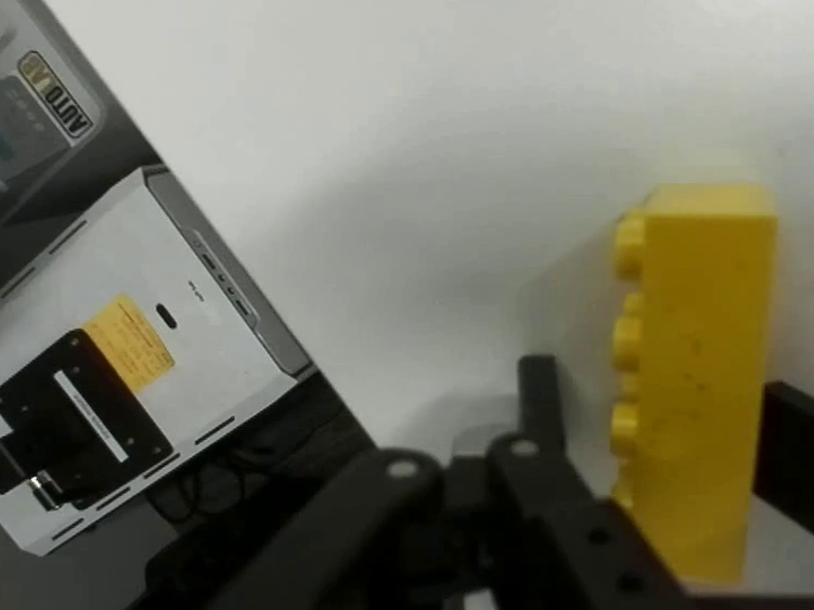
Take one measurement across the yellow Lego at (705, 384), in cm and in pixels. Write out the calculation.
True size ≈ 2.5 cm
Endpoints: (618, 377), (763, 389)
Apparent size = √((763 − 618)² + (389 − 377)²) = 145 px
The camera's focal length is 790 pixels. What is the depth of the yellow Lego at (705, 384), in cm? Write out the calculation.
Depth = focal length × true size ÷ apparent size = 790 × 2.5 ÷ 145 = 13.6 cm
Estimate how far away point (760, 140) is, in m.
0.142
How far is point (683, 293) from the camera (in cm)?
13.1
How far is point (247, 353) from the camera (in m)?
0.696
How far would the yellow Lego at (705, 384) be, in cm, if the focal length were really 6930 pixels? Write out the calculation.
Depth = focal length × true size ÷ apparent size = 6930 × 2.5 ÷ 145 = 119.5 cm
